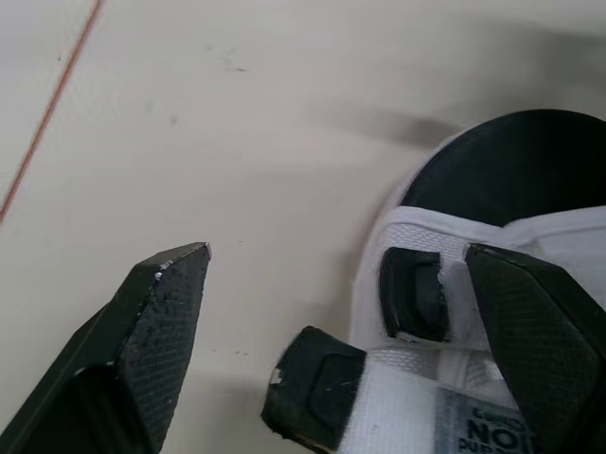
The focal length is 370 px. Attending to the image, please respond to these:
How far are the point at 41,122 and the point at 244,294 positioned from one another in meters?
0.095

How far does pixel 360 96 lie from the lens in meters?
0.142

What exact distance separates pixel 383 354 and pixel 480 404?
2.4cm

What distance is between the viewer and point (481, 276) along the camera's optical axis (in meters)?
0.091

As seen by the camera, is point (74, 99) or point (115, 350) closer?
point (115, 350)

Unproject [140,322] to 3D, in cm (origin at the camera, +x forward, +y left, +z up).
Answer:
(6.3, 2.8, -1.6)

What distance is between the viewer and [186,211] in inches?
4.81

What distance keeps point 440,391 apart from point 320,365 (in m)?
0.030

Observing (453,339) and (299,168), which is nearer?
(453,339)

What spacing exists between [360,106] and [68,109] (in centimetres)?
10.6

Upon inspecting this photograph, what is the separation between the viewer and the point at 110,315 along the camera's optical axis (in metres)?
0.064

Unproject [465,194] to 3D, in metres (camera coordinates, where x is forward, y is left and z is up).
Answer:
(0.117, -0.051, 0.010)

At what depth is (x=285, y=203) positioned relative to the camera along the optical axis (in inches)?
4.97

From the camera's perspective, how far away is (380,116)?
140 millimetres

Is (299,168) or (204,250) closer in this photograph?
(204,250)

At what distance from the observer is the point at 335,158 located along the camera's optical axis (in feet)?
0.436

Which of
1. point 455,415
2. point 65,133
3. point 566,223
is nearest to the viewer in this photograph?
point 455,415

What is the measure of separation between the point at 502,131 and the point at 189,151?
0.106 meters

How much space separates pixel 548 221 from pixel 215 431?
0.348 ft

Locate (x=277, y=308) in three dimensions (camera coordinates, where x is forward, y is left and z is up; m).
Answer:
(0.113, 0.008, -0.025)

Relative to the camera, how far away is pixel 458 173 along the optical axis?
0.119 metres

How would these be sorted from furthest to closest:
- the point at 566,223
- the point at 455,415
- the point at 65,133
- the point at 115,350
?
the point at 65,133 > the point at 566,223 > the point at 455,415 > the point at 115,350

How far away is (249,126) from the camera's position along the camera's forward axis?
5.31 inches
